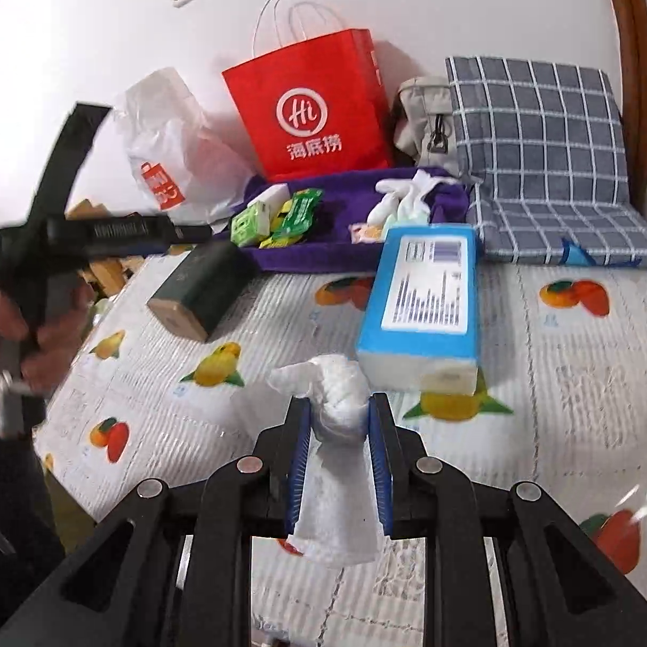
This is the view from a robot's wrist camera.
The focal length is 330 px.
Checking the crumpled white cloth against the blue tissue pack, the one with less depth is the crumpled white cloth.
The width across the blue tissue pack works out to 88 mm.
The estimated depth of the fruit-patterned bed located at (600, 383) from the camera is 211 mm.
